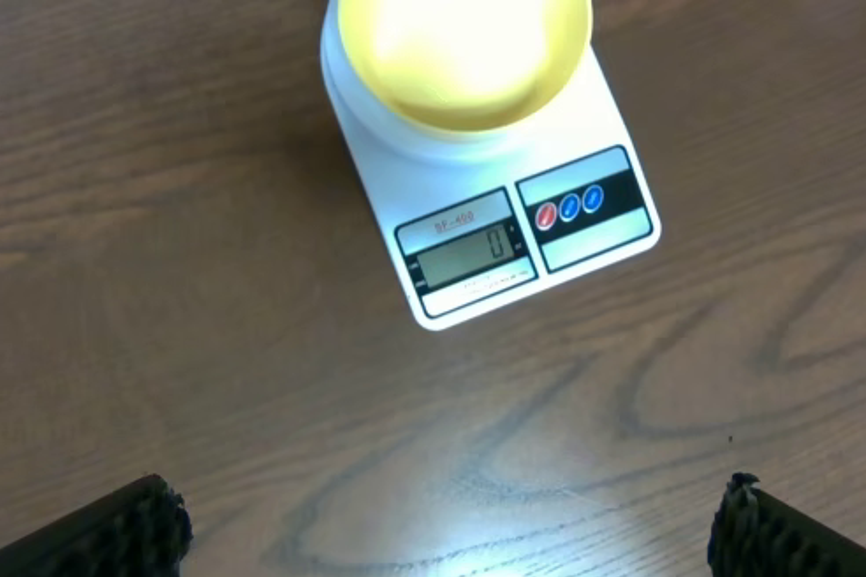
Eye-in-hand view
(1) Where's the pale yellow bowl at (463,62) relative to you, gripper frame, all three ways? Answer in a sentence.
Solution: Go 0 centimetres to the right, 6 centimetres up and 26 centimetres forward.
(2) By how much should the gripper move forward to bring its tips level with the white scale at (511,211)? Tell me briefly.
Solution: 24 centimetres ahead.
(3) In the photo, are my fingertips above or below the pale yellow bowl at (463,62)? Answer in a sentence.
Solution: The fingertips appear below the pale yellow bowl at (463,62) in the photo.
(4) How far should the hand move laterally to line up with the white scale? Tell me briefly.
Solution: 3 centimetres to the right.
